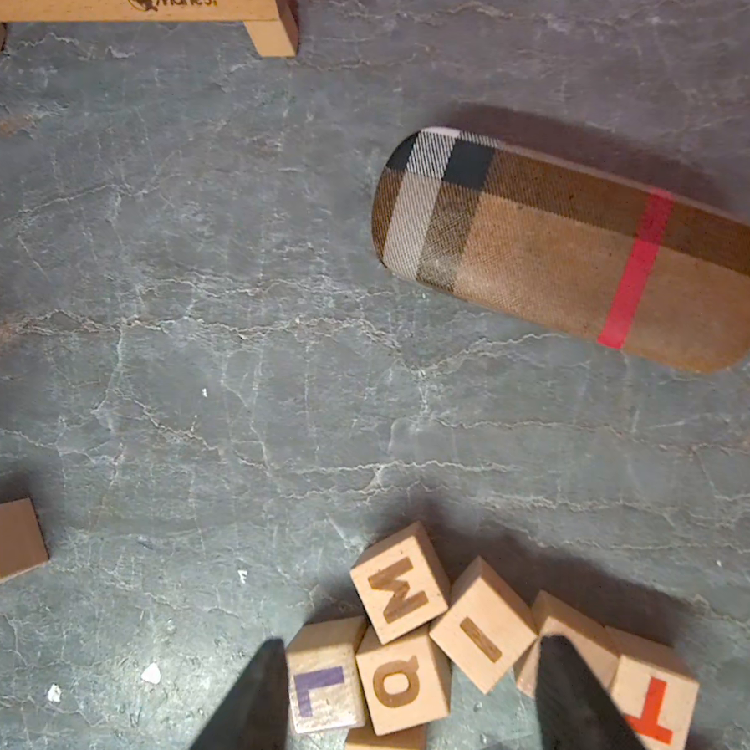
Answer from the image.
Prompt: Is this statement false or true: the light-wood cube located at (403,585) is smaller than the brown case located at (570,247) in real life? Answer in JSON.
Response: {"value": "true"}

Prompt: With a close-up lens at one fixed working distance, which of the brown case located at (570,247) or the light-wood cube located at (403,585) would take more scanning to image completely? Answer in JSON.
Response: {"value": "the brown case"}

